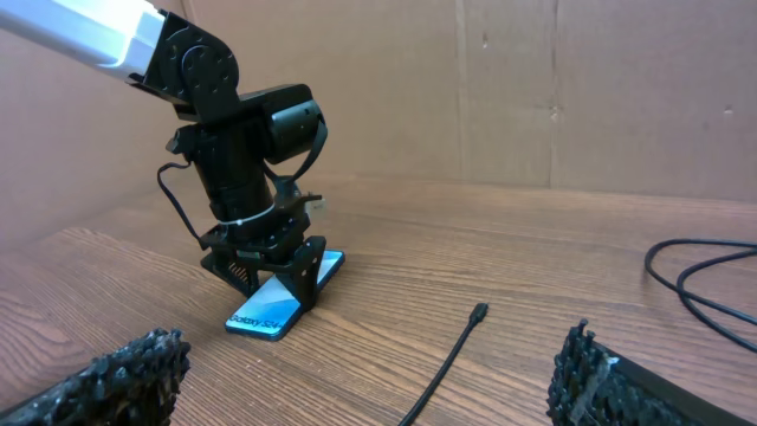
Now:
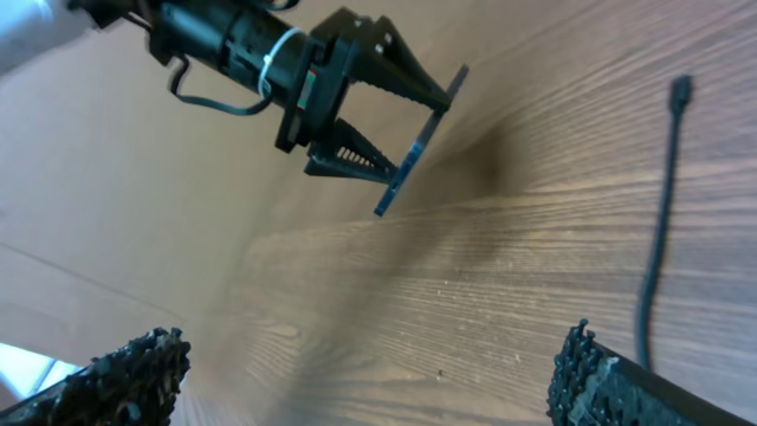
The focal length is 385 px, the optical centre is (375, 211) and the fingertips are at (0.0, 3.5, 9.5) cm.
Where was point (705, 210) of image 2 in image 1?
[458, 391]
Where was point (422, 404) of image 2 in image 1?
out of view
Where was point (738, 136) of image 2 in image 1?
[493, 356]
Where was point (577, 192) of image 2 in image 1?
[392, 341]
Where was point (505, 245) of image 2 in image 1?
[323, 354]
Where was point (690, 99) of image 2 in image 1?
[482, 320]
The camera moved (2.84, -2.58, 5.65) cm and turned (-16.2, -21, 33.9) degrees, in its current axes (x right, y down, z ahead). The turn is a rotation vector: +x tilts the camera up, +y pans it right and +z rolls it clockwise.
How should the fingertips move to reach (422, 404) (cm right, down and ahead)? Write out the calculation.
In image 1: out of view, so can't triangulate
Estimated depth ≈ 29.1 cm
Right of the camera = (x - centre x) · depth / focal length = (422 - 375) · 29.1 / 385 = 3.6 cm
Down from the camera = (y - centre y) · depth / focal length = (404 - 211) · 29.1 / 385 = 14.6 cm
From the fingertips = (right, down, depth) - fingertips = (3.6, 14.6, 29.1) - (0.0, 3.5, 9.5) = (3.6, 11.1, 19.6) cm
Between the fingers? no
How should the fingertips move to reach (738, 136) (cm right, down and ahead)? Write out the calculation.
In image 1: (493, 356)
Lens distortion: small, but the parallax is too slight for a reliable depth
Estimated depth ≈ 21.0 cm
Right of the camera ≈ 20.0 cm
Down from the camera ≈ -4.1 cm
From the fingertips = (right, down, depth) - fingertips = (20.0, -4.1, 21.0) - (0.0, 3.5, 9.5) = (20.0, -7.6, 11.5) cm
Between the fingers? no
